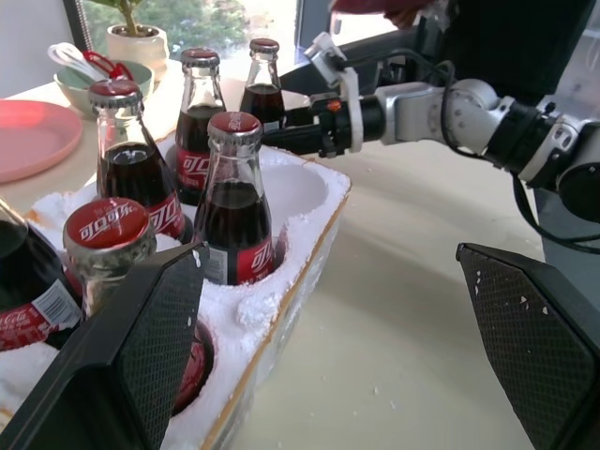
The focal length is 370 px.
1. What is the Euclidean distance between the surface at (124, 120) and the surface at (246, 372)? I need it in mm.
148mm.
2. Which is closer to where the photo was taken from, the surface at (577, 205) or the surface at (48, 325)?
The surface at (48, 325).
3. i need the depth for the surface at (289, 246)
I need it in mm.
239mm.
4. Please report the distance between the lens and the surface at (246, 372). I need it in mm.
175mm.
